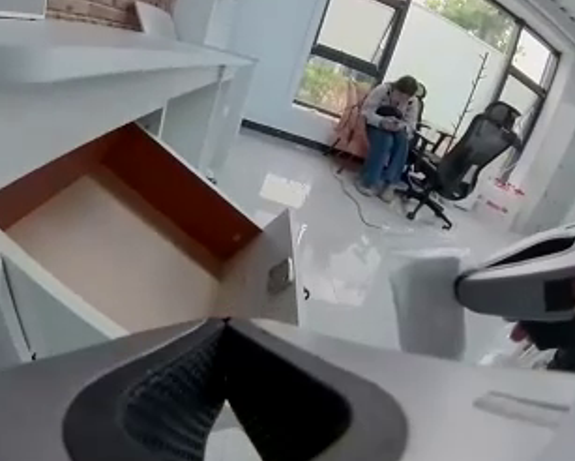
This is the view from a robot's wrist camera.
the spot at pixel <328, 118> range from camera: 3.1 metres.
depth at the spot at pixel <298, 74>: 2.8 metres.
sensor-to-spot at pixel <259, 118> distance: 3.0 metres.
